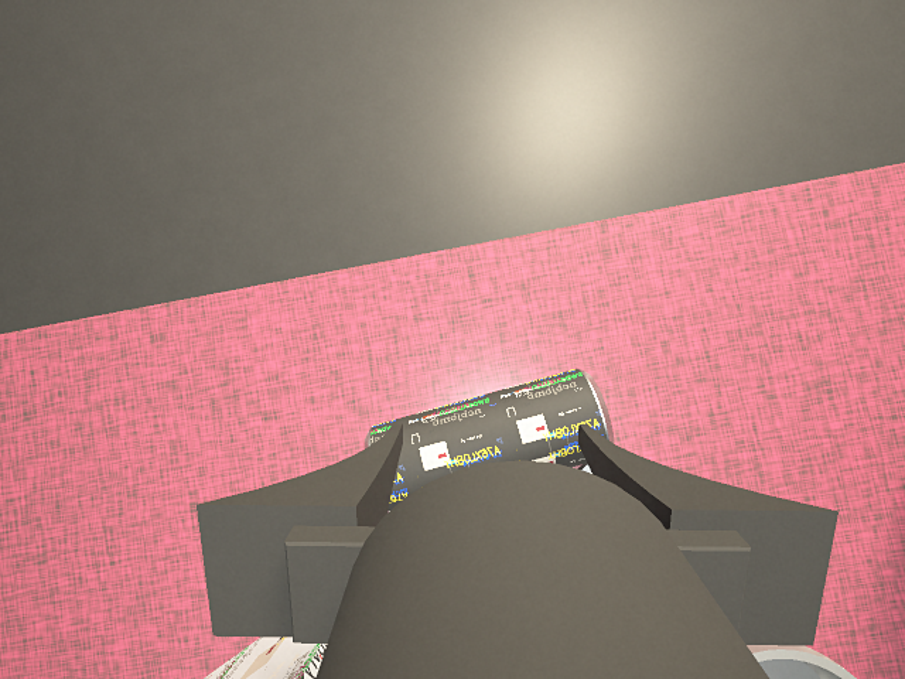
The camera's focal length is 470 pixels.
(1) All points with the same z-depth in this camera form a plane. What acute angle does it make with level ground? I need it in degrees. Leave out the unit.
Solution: 5
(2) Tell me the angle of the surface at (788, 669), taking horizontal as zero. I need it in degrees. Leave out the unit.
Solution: 0
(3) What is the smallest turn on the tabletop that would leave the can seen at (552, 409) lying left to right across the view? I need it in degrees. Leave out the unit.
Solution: 16
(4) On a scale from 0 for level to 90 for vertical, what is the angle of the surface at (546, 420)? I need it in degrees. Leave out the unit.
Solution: 12
